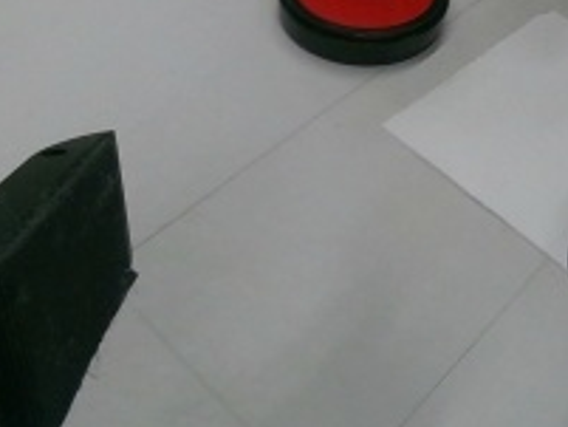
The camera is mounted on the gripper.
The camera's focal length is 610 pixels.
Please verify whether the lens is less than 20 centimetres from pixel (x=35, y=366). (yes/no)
yes
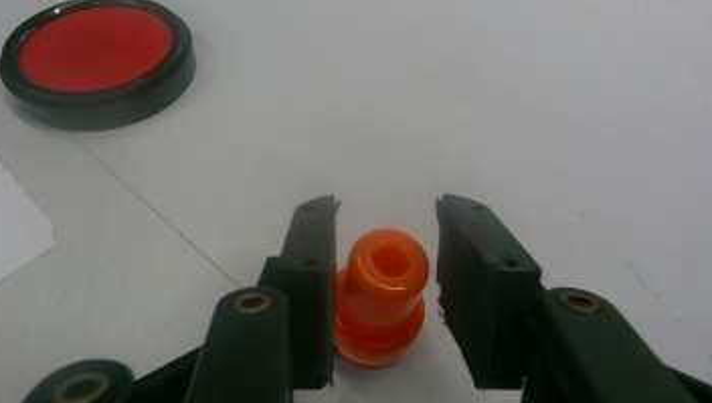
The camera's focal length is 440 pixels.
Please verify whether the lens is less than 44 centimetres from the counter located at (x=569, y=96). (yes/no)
yes
